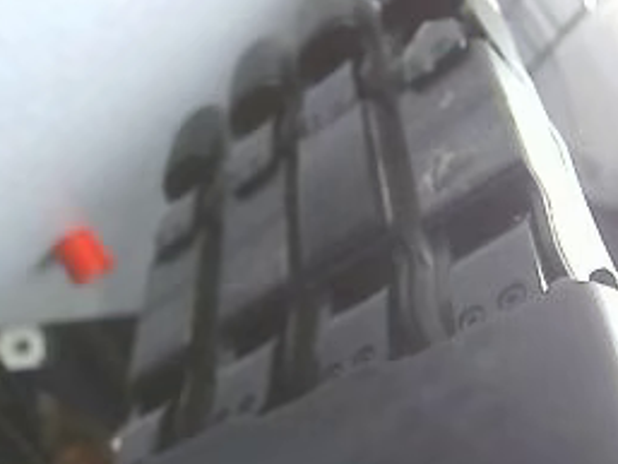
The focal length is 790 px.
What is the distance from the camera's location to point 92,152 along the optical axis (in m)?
0.413

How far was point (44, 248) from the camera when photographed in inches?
19.90

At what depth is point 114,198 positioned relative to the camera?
1.656 feet

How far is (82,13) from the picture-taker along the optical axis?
28.8cm

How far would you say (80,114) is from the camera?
0.361 meters

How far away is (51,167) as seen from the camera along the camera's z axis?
394mm

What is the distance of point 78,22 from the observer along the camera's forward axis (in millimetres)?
291

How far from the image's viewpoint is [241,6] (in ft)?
1.227
